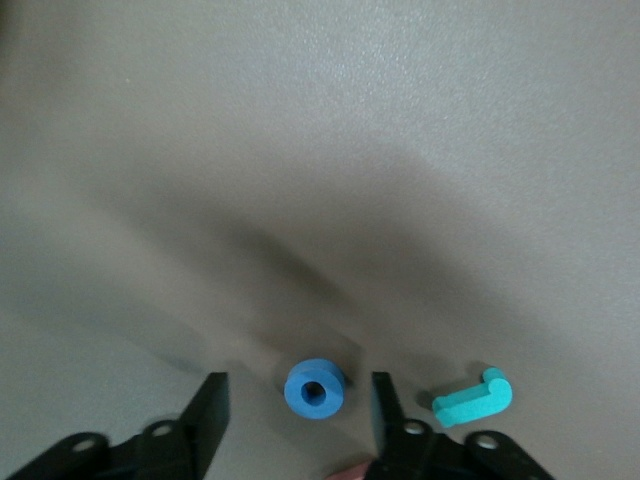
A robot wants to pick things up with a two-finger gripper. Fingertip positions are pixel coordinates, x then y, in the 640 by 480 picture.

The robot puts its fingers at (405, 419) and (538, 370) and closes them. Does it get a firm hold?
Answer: Yes

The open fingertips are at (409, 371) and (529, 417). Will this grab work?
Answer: No

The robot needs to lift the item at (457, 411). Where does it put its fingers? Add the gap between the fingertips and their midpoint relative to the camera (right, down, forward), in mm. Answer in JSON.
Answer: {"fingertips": [[390, 435], [560, 356]], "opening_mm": 76, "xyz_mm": [61, 63, 158]}

